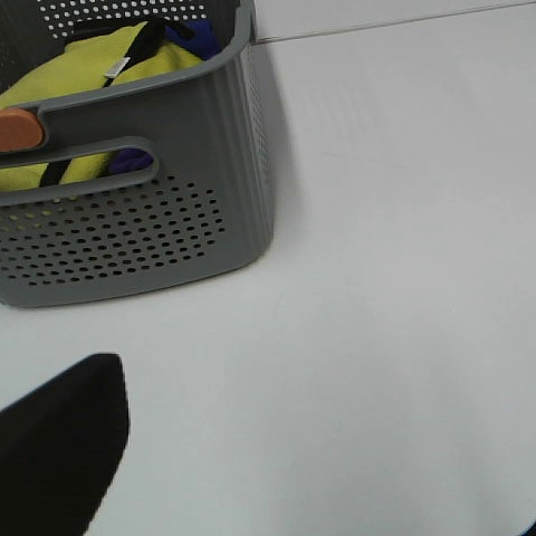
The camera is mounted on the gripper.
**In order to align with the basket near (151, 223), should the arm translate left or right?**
left

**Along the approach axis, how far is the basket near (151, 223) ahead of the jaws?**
26.4 cm

